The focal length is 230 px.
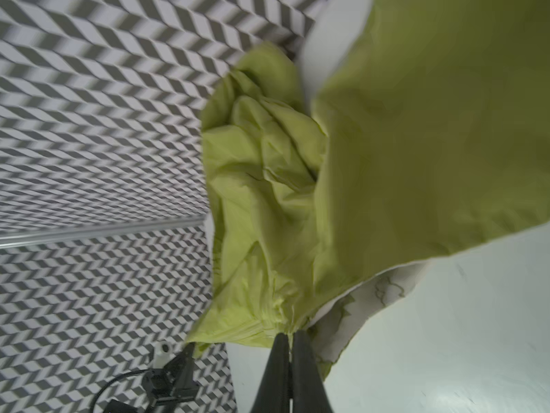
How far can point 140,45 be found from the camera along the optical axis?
11.42 inches

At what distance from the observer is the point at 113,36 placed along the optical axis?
0.277 m

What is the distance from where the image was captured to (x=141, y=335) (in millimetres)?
755

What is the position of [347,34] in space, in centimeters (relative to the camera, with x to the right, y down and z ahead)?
(8.2, -18.2, 26.8)

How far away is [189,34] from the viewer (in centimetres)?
29.5

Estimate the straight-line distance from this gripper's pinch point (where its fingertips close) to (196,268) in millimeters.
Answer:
883

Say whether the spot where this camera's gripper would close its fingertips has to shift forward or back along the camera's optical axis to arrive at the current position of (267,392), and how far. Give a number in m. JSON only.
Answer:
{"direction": "back", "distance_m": 0.036}

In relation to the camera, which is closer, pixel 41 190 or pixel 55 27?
pixel 55 27

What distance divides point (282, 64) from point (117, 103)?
0.257 meters

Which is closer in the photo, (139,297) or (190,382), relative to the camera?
(190,382)

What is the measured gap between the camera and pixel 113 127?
401 mm

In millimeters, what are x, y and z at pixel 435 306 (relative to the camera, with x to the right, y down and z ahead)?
(159, 93, 225)

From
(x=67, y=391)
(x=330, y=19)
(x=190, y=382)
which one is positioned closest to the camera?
(x=190, y=382)

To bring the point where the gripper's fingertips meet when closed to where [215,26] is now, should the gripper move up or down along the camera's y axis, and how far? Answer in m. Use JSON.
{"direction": "up", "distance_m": 0.263}

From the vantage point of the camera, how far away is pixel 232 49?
0.326 meters

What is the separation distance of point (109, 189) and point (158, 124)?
0.925ft

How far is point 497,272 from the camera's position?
0.184 m

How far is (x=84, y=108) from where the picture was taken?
355 millimetres

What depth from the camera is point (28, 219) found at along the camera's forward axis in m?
0.618

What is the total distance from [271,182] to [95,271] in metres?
0.768

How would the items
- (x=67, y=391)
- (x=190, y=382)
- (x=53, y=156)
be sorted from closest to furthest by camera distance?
1. (x=190, y=382)
2. (x=53, y=156)
3. (x=67, y=391)

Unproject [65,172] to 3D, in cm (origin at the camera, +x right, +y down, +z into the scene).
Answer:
(-43.3, -6.4, 48.0)

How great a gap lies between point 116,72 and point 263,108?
202mm

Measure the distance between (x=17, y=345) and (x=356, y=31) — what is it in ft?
3.355

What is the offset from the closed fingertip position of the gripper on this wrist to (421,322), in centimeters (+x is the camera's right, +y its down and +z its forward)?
(15.3, 6.0, 14.4)

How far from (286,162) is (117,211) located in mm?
646

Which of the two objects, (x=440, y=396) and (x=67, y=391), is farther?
(x=67, y=391)
